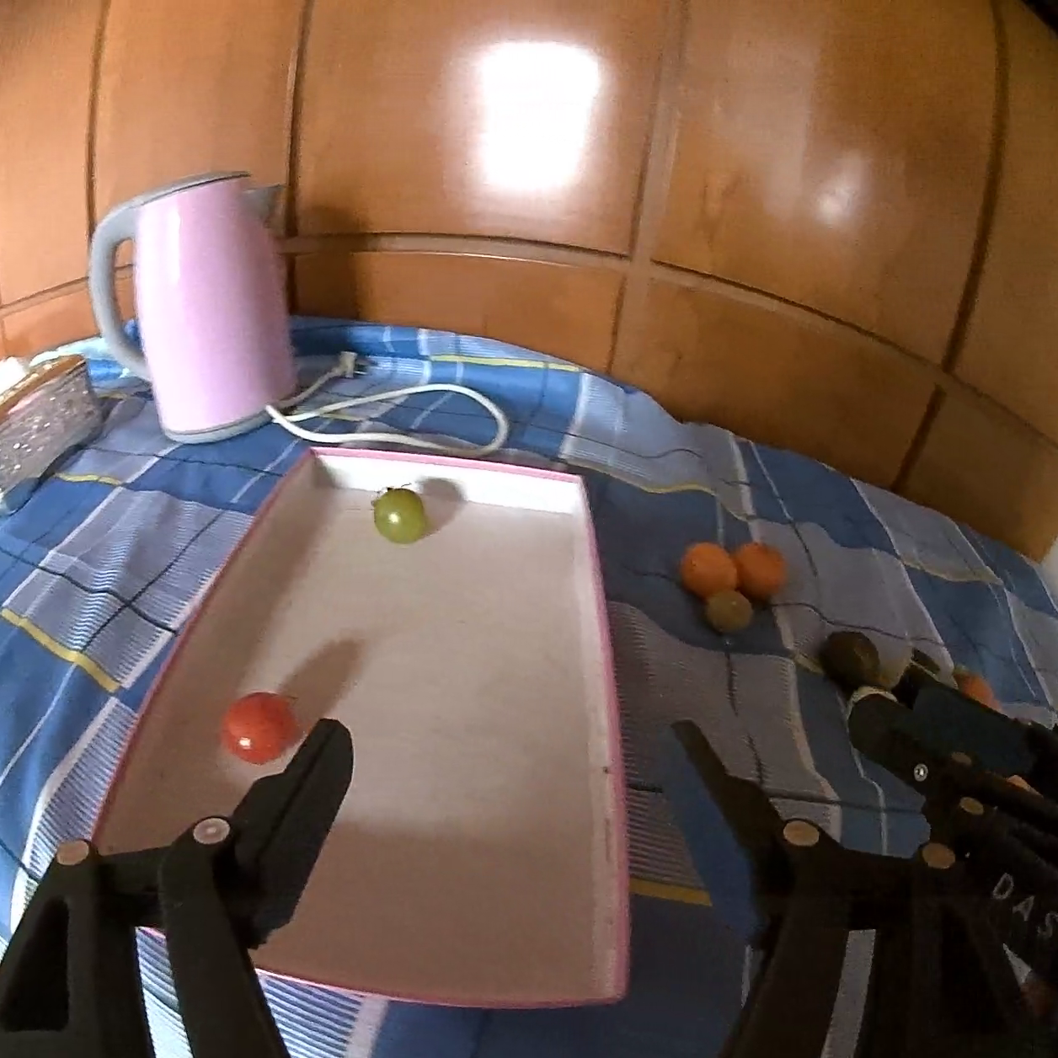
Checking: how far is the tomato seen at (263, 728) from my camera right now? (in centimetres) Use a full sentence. In camera coordinates, the tomato seen at (263, 728) has a depth of 18 centimetres.
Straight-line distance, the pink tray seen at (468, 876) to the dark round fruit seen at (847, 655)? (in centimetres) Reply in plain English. Straight-line distance, the pink tray seen at (468, 876) to the dark round fruit seen at (847, 655): 25 centimetres.
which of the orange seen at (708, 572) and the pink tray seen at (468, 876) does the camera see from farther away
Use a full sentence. Checking the orange seen at (708, 572) against the pink tray seen at (468, 876), the farther from the camera turns out to be the orange.
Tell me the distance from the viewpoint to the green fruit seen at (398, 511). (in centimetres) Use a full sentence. From the viewpoint of this photo, the green fruit seen at (398, 511) is 29 centimetres away.
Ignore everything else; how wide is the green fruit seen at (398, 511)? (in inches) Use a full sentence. Side to side, the width of the green fruit seen at (398, 511) is about 1 inch.
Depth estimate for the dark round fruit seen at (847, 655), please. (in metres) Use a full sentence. Looking through the camera, the dark round fruit seen at (847, 655) is about 0.26 metres away.
